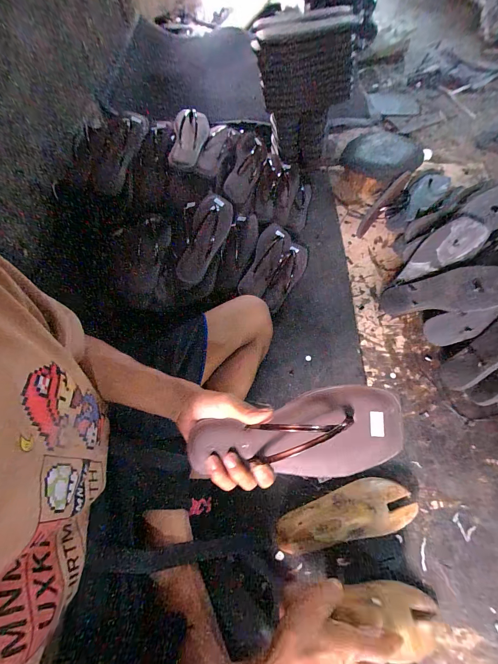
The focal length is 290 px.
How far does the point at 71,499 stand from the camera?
0.292m

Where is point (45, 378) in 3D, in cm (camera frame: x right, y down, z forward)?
(-19.8, 4.5, 27.8)

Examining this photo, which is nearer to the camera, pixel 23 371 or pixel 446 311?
pixel 23 371

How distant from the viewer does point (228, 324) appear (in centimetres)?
55.1

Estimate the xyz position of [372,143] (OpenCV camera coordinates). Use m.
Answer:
(0.354, -0.540, 0.816)

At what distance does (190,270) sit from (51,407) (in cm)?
47.1

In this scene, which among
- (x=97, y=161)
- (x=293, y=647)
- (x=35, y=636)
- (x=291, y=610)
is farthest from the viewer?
(x=97, y=161)

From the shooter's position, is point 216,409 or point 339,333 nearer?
point 216,409

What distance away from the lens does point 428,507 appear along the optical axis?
0.487 meters

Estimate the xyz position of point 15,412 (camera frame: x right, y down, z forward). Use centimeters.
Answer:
(-20.2, 6.9, 24.7)

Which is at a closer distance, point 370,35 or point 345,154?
point 345,154

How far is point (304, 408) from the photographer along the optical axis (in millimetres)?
323

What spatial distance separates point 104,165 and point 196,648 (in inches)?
33.34

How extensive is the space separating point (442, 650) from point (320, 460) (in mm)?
377

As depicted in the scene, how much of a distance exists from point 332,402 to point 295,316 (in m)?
0.377

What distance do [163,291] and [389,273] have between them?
577mm

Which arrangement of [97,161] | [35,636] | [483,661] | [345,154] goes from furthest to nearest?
1. [345,154]
2. [97,161]
3. [483,661]
4. [35,636]

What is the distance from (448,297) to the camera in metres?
0.559

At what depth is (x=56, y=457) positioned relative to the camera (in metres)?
0.285

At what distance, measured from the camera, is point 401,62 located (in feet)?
3.774

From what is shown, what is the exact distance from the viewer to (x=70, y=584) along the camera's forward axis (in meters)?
0.291

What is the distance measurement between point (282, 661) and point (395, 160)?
1031mm

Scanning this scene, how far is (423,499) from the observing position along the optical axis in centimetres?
49.4
